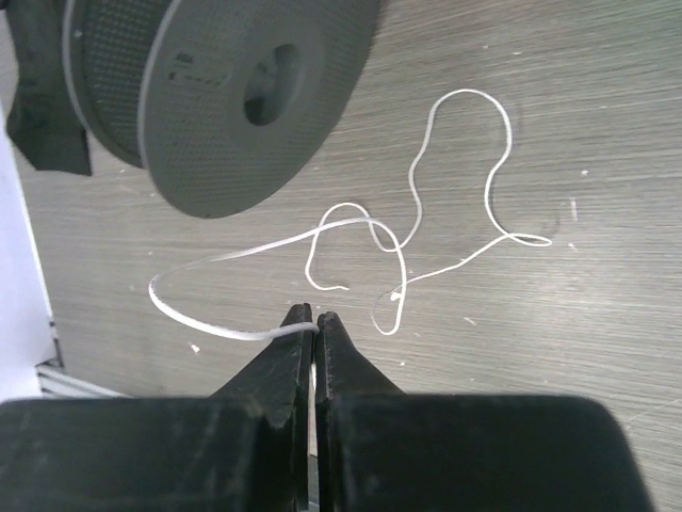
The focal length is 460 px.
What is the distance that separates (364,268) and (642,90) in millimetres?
233

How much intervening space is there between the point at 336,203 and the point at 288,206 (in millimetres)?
52

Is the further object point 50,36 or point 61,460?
point 50,36

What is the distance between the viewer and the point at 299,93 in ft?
1.037

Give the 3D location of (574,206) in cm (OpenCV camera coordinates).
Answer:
(15.9, -3.4, 31.9)

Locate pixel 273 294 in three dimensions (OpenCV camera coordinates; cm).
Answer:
(-7.0, 4.0, 47.2)

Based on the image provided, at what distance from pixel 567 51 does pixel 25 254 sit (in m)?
0.791

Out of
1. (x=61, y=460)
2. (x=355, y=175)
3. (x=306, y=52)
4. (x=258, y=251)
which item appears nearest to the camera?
(x=61, y=460)

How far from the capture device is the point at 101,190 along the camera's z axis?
568mm

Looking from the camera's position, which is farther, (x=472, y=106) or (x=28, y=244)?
(x=28, y=244)

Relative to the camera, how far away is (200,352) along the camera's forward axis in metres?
0.551

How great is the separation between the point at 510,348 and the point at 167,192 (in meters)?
0.276

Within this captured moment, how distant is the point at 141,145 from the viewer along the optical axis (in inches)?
9.14

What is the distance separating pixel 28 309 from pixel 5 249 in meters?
0.110

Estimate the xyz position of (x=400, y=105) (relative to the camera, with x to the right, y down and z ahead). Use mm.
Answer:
(46, -117, 360)

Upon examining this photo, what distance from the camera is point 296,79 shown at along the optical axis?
1.009ft

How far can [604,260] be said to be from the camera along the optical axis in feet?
1.042

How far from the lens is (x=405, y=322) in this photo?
1.327 feet

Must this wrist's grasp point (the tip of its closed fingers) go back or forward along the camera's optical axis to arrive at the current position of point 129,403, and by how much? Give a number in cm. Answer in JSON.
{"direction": "back", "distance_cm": 11.5}

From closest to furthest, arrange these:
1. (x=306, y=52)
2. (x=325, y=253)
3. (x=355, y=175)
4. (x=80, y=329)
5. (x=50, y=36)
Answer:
(x=306, y=52)
(x=355, y=175)
(x=325, y=253)
(x=50, y=36)
(x=80, y=329)

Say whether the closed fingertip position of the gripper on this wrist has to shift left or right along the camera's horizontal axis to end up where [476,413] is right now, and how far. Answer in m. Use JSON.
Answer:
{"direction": "right", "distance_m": 0.018}

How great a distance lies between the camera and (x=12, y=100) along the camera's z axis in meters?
0.618

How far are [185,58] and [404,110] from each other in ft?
0.616

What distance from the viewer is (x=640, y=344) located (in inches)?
12.57

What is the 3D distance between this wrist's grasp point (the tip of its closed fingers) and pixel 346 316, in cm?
28.6

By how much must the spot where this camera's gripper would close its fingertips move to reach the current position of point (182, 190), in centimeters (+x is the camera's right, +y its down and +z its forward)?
(-8.8, -6.0, 12.9)

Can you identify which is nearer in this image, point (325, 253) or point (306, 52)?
point (306, 52)
